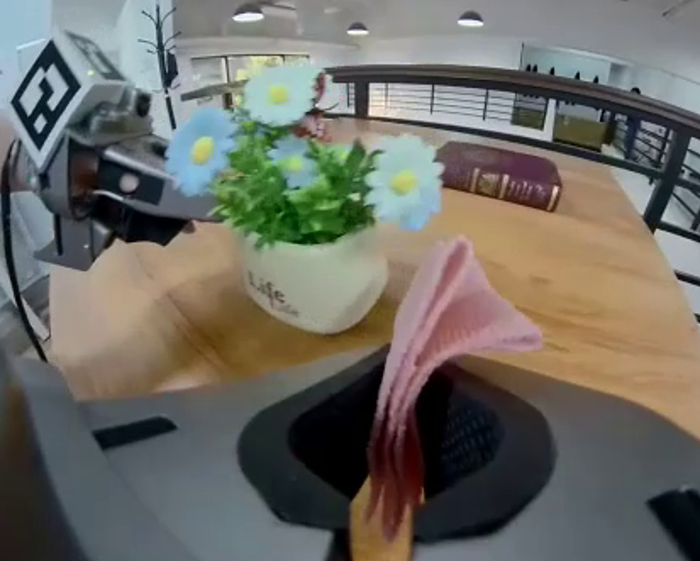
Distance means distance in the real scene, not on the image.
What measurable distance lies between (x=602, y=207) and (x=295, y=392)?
514 mm

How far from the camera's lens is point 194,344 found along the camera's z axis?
206 mm

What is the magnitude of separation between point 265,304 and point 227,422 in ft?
0.490

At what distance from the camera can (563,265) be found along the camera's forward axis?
0.220 metres

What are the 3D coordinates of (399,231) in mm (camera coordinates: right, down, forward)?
(57, -58, 297)

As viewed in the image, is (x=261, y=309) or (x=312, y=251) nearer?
(x=312, y=251)

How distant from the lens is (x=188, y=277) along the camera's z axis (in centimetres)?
26.8

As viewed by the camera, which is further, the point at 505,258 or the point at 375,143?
the point at 375,143

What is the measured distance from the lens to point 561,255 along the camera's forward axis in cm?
23.0

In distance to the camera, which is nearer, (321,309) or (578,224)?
(321,309)

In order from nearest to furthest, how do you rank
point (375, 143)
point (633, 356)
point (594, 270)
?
point (633, 356), point (594, 270), point (375, 143)

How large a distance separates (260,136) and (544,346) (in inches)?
9.58

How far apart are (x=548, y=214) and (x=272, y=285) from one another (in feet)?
1.213

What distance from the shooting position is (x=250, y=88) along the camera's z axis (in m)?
0.111

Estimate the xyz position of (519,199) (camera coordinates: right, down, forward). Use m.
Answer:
(0.251, -0.115, 0.314)

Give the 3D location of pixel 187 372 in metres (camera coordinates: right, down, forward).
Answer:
(-0.123, 0.072, 0.188)

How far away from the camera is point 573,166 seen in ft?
1.439

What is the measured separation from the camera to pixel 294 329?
210mm

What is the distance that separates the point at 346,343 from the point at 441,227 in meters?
0.185

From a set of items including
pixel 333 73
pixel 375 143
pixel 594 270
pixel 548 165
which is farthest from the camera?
pixel 333 73

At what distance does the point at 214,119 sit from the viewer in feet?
0.415

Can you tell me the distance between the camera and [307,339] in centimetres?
20.2

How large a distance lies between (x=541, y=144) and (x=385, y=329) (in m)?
0.833
